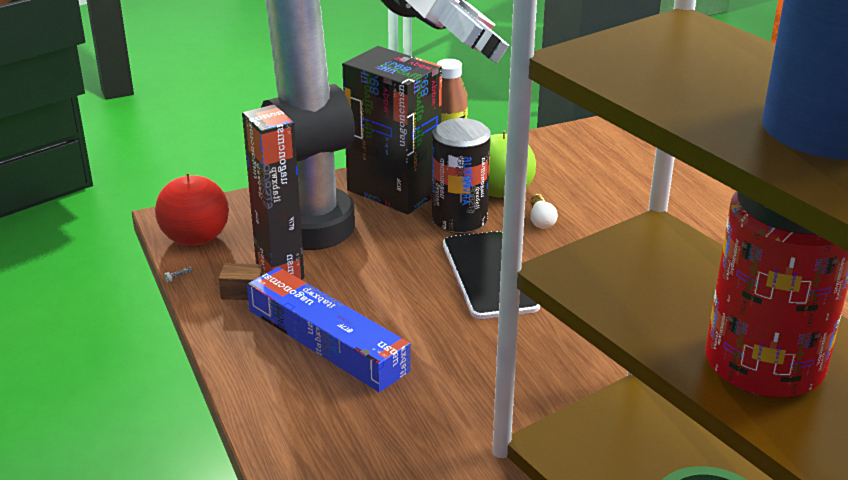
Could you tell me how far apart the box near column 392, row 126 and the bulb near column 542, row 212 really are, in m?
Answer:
~0.20 m
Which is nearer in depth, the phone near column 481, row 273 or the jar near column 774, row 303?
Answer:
The jar.
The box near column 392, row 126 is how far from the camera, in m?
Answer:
Close to 1.33 m.
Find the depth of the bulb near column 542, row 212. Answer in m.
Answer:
Roughly 1.33 m from the viewpoint.
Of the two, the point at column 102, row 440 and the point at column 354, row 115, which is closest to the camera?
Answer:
The point at column 354, row 115 is closer to the camera.
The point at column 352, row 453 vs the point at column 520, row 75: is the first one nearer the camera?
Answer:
no
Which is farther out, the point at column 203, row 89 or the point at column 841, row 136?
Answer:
The point at column 203, row 89 is further away.
